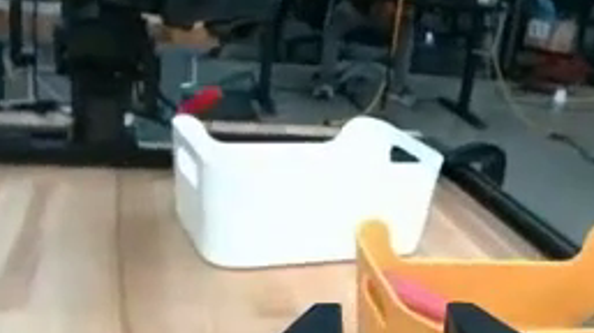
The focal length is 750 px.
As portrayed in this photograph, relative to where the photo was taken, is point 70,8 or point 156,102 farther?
point 156,102

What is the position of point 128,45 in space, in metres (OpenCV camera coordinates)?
(-0.151, -0.108, 0.701)

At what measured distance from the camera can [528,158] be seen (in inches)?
161.24

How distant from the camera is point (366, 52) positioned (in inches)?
194.68

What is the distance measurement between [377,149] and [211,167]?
0.20 meters

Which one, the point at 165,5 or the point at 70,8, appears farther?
the point at 70,8

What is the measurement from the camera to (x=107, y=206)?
2.099ft

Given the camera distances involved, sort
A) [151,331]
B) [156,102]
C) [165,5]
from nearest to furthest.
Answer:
[151,331], [165,5], [156,102]

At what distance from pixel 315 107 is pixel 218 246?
12.912ft

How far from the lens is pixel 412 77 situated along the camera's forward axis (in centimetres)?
511.9

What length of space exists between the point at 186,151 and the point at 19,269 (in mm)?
145

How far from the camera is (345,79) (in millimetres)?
4961

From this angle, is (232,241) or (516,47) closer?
(232,241)

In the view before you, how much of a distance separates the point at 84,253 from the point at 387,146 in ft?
0.90

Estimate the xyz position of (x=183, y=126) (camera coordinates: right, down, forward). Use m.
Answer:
(-0.088, -0.031, 0.605)

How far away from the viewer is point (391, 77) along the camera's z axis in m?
4.98

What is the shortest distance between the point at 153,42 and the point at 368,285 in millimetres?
404

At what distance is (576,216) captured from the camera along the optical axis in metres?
3.29

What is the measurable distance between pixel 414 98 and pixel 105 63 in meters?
4.55

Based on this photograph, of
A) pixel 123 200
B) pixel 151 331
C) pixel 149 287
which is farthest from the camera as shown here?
pixel 123 200

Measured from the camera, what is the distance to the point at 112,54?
699 millimetres

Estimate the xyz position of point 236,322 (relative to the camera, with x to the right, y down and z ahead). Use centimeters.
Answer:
(-3.7, 9.8, 47.3)

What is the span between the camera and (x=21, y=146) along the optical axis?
0.72 metres
